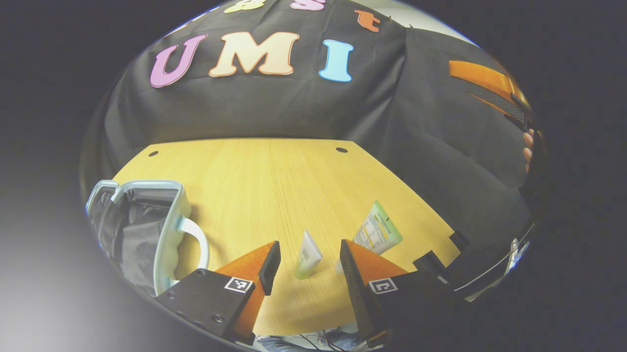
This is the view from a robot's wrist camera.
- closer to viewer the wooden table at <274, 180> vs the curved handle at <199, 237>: the curved handle
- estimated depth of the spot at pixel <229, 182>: 14.0 inches
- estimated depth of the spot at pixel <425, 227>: 11.9 inches
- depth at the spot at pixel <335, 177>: 17.9 inches
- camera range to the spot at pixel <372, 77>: 23.3 inches
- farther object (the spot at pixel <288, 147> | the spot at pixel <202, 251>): the spot at pixel <288, 147>
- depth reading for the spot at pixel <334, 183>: 16.7 inches
